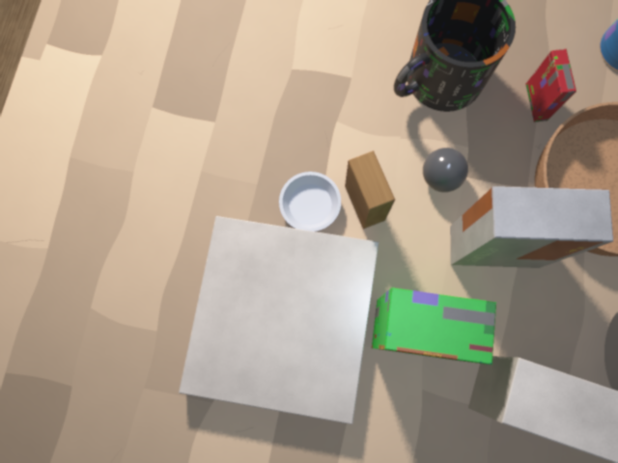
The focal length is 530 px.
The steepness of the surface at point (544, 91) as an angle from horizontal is 90°.
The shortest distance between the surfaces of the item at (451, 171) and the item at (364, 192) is 0.044 m.
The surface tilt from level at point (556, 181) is 0°.
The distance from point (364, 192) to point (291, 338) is 0.135 m.
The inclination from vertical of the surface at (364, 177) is 90°.
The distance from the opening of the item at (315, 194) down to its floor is 0.011 m.
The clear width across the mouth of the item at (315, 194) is 0.050 m.
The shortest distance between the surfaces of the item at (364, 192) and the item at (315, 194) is 0.008 m.
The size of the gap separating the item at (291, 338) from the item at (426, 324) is 0.007 m.
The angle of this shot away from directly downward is 12°.
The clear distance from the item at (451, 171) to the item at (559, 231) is 0.028 m.
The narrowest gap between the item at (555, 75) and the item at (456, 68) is 0.038 m.
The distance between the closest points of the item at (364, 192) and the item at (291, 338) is 0.014 m.
